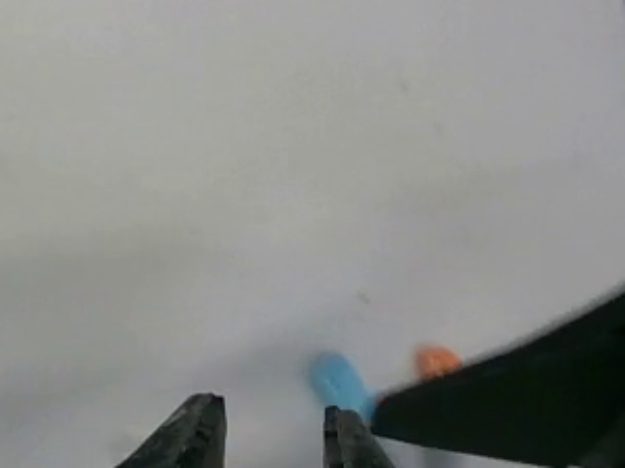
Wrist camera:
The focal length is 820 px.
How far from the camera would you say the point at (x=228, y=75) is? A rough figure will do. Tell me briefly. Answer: 43 cm.
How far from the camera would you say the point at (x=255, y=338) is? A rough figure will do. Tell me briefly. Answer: 42 cm.
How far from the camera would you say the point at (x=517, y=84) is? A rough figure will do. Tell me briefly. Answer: 59 cm.
